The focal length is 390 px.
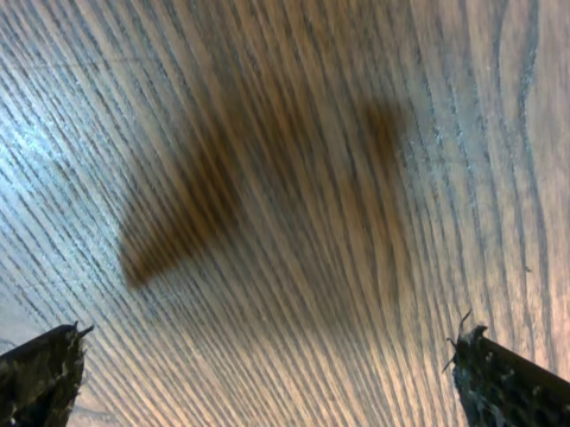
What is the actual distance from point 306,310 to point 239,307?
2.1 centimetres

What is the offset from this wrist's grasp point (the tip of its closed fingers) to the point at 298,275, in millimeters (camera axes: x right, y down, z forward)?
(7, -16, 17)

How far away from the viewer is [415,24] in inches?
3.42

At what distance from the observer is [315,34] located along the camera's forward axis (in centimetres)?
8.6

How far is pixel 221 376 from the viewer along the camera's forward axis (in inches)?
5.01

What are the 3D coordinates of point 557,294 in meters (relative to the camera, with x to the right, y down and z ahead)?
(0.084, 0.025, 0.120)

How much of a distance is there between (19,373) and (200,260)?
0.049 m

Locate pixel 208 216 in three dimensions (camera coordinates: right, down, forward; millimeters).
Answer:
(-21, 1, 103)

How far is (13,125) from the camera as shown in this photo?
0.091m

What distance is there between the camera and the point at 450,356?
129 mm

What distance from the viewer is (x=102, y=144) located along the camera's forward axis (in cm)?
9.4

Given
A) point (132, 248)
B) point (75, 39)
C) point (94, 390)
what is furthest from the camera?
point (94, 390)

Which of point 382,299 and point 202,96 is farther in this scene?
point 382,299

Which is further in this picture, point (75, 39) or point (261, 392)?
point (261, 392)

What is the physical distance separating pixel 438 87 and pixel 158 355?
11.2cm

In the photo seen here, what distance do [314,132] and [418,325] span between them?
2.79 inches

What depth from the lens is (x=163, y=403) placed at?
0.430ft

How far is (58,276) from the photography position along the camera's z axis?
108mm

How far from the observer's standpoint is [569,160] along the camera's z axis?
10.2 cm

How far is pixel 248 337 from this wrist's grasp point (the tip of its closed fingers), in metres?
0.027

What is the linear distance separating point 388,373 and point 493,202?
2.58 inches

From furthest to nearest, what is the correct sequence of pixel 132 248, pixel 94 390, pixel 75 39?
pixel 94 390, pixel 132 248, pixel 75 39

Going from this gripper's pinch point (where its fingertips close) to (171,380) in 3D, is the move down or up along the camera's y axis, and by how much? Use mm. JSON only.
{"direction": "down", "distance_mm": 22}

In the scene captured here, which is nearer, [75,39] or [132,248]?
[75,39]

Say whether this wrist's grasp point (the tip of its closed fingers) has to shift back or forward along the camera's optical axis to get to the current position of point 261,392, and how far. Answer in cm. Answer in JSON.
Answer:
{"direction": "forward", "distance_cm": 3.6}

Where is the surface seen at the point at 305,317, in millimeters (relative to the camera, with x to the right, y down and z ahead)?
(6, 32, 119)

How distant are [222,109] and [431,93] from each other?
5.0 centimetres
